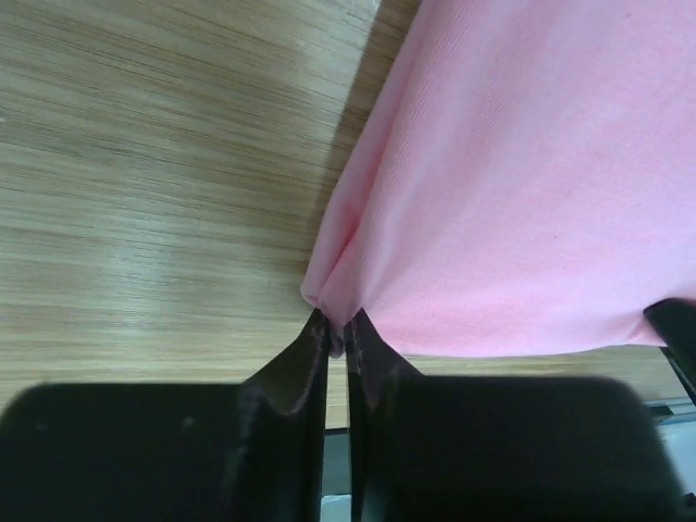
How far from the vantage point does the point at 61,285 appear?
0.112 meters

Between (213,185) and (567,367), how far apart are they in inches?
9.64

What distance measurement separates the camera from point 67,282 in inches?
4.40

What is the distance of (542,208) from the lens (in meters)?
0.129

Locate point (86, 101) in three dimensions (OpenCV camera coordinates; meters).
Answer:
(-0.050, -0.031, 0.081)

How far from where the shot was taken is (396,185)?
10.8cm

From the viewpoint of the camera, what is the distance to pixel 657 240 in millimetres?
158

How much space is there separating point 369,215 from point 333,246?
15 millimetres

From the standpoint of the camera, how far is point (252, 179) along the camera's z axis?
0.340 ft

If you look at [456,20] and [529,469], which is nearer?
[529,469]

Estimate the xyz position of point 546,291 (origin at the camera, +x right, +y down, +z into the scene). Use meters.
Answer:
(0.076, 0.011, 0.163)

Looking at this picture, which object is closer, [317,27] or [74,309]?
[317,27]

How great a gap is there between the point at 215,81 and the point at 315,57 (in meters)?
0.021

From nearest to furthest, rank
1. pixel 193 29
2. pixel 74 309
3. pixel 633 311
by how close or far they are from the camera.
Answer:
pixel 193 29
pixel 74 309
pixel 633 311

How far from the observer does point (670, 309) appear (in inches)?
8.04

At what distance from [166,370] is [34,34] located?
11.3 centimetres

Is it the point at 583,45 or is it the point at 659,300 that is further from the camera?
the point at 659,300

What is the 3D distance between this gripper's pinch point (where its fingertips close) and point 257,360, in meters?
0.040

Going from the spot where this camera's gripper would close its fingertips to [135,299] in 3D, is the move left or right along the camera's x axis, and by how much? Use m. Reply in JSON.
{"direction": "left", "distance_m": 0.058}

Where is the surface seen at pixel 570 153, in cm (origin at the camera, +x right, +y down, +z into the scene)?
(6.0, -3.0, 11.6)

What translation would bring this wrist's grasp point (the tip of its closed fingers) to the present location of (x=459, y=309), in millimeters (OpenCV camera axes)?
(44, -1, 8)

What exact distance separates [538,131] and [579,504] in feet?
0.325

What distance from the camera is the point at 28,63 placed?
7.4 centimetres

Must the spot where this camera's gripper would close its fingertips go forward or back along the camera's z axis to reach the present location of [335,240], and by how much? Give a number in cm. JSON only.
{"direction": "back", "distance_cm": 2.9}

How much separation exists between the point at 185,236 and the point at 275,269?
29 mm

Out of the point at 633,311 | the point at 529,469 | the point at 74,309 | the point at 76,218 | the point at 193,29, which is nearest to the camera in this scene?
the point at 529,469

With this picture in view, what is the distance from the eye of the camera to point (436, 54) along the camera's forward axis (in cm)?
8.7
